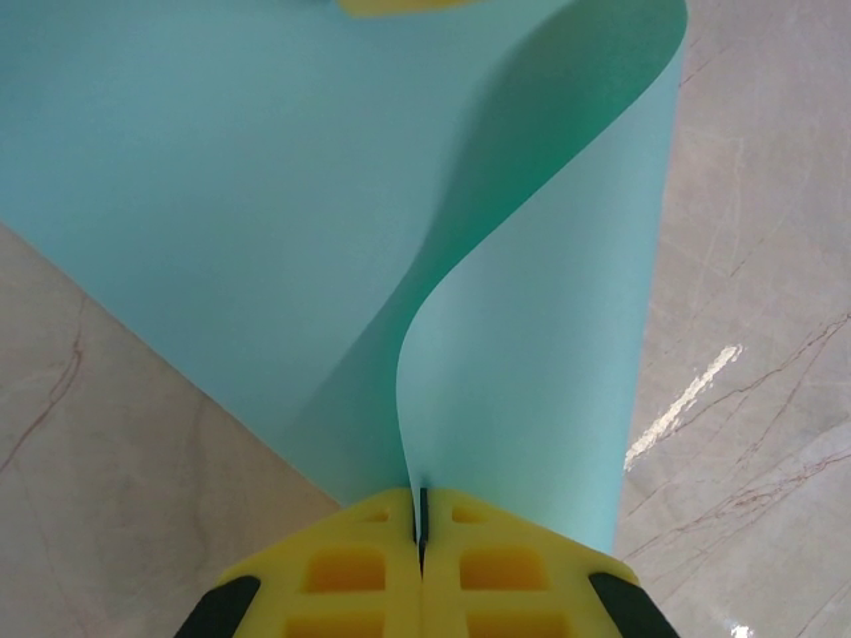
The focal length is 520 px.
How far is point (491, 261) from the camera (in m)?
0.089
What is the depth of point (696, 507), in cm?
11.8
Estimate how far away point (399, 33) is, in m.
0.077
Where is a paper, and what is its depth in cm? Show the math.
Location: (376, 226)
Endpoints: (68, 274), (650, 274)
Size in the image = 650 - 68 = 582 px
True size ≈ 9.7 cm
Depth = focal length · true size / size in the image = 520 · 9.7 / 582 = 8.7 cm
